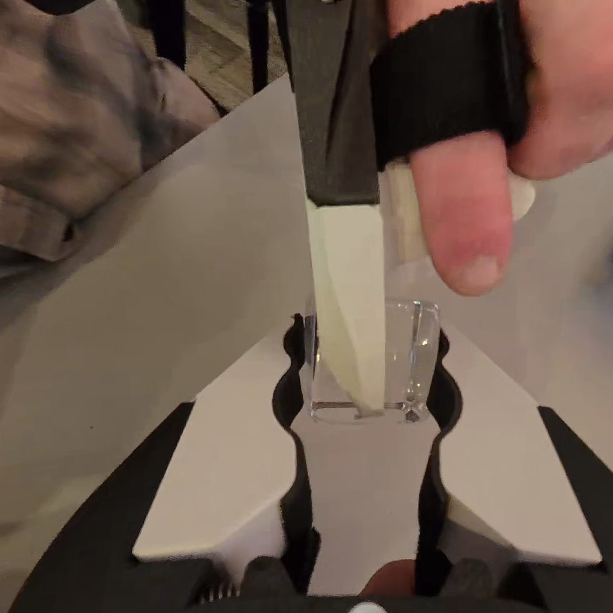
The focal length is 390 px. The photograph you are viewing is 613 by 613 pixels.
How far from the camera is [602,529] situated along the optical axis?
0.179 ft

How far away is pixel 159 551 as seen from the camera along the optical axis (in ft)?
0.20

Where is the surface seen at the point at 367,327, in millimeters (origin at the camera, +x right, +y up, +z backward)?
(15, -5, -91)

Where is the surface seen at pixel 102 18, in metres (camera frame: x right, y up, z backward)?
(-0.130, 0.189, -0.319)

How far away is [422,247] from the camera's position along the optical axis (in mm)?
95

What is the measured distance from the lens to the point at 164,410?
0.865ft

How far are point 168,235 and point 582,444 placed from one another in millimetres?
312

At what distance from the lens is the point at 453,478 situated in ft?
0.22

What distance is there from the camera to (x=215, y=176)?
1.185 feet

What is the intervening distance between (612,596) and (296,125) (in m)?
0.41

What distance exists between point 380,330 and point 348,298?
0.01 meters

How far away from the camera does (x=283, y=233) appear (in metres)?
0.34

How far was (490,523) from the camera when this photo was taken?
2.28 inches

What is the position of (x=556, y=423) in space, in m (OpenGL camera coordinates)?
(0.055, -0.026, -0.077)

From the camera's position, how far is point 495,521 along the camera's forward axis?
0.192 ft
